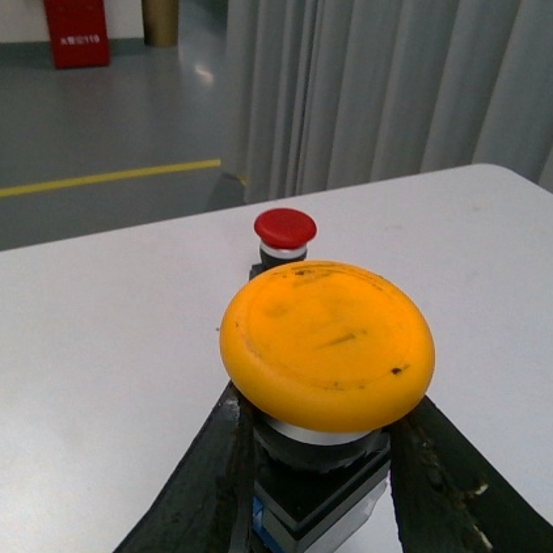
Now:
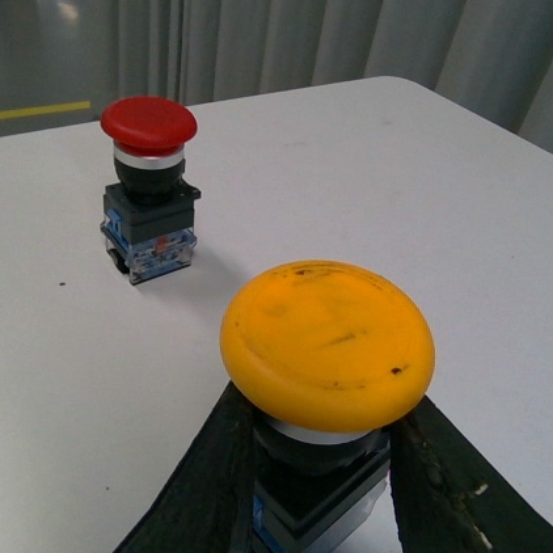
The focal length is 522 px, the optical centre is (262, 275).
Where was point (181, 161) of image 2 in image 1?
[304, 252]
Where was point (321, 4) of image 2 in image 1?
[435, 87]
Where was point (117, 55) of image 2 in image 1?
[248, 123]
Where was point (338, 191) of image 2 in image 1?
[425, 270]
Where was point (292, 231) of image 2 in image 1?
hidden
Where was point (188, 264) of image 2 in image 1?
hidden
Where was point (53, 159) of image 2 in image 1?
[209, 236]
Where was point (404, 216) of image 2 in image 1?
[478, 294]
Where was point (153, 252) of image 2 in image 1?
hidden
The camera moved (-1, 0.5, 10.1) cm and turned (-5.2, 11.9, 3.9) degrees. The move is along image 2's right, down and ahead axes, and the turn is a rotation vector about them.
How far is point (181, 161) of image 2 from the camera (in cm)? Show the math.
Same point in image 1: (304, 252)
Lens distortion: small
Without the rotation = (304, 252) rotated by (5.2, -11.9, -3.9) degrees = (192, 205)
Disparity in y = 205 − 161 = 44 px
Pixels from centre = 205 − 275 = -70 px
Depth = (focal length × move down − pixels from centre × move ahead) / disparity = (522 × 0.5 − (-70) × 10.1) / 44 = (261 − (-707)) / 44 = 968 / 44 = 22.0 cm
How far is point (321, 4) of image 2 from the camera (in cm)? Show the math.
Same point in image 1: (435, 87)
Lens distortion: small
Without the rotation = (435, 87) rotated by (5.2, -11.9, -3.9) degrees = (311, 33)
Disparity in y = 33 − 4 = 29 px
Pixels from centre = 33 − 275 = -242 px
Depth = (focal length × move down − pixels from centre × move ahead) / disparity = (522 × 0.5 − (-242) × 10.1) / 29 = (261 − (-2444.2)) / 29 = 2705.2 / 29 = 93.3 cm
